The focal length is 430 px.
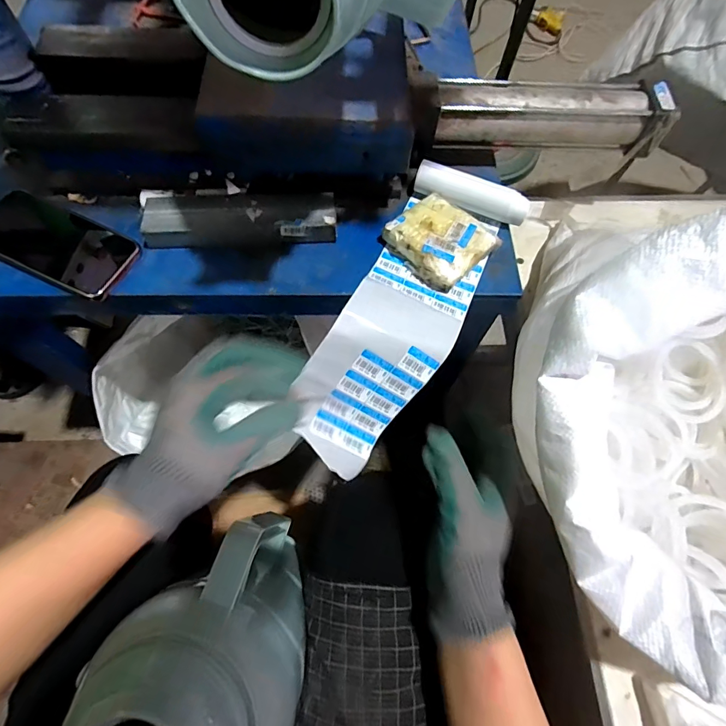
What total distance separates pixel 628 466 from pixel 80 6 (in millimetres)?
929

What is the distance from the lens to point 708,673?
0.833 ft

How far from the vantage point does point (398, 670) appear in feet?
1.168

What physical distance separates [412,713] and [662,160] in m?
1.208

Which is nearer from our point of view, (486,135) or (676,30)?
(486,135)

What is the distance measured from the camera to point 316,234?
1.524ft

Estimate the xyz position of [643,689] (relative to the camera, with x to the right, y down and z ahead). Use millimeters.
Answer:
(249, 289, 380)

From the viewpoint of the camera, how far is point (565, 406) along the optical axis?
0.282 metres

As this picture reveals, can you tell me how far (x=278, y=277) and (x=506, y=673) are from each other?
1.296 ft

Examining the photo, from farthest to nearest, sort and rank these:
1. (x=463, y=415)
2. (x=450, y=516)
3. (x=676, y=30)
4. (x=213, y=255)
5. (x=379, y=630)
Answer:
(x=676, y=30) > (x=213, y=255) > (x=463, y=415) > (x=379, y=630) > (x=450, y=516)

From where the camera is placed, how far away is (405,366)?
41.9cm

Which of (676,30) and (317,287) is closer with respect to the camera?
(317,287)

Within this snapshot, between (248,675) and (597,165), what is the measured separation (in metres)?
1.708

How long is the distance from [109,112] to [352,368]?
0.373 metres

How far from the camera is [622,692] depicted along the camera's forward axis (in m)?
0.380

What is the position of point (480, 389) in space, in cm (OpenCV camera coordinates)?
(11.6, 2.6, 42.2)

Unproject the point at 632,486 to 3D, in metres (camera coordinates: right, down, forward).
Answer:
(0.194, 0.089, 0.308)

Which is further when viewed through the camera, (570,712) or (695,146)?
(695,146)

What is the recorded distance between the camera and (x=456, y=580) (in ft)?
1.017

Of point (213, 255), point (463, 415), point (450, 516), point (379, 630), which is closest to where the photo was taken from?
point (450, 516)

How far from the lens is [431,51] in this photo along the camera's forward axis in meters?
0.625

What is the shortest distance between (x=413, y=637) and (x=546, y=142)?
54.7 centimetres

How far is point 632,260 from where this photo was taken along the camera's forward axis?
0.280 metres
